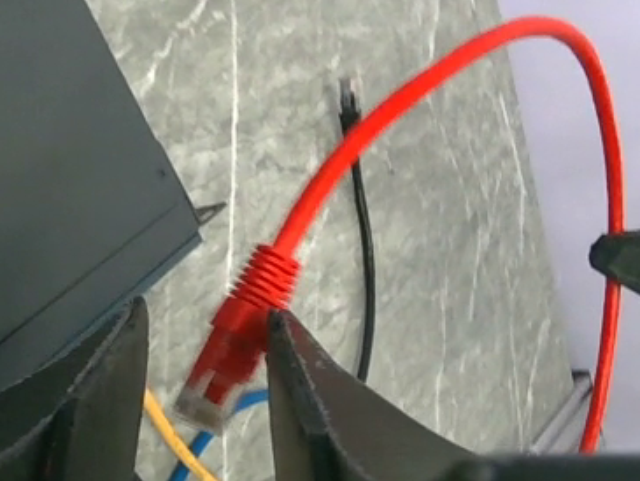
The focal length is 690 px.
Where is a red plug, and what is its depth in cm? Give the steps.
Location: (232, 350)
Edges: (194, 423), (280, 252)
Size in the image = √((280 − 194)² + (423 − 252)²) = 191 px
Actual size ≈ 4.4 cm
Depth = focal length × actual size ÷ size in the image = 690 × 4.4 ÷ 191 = 15.9 cm
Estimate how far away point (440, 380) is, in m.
0.51
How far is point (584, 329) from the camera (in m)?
0.70
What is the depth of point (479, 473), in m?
0.03
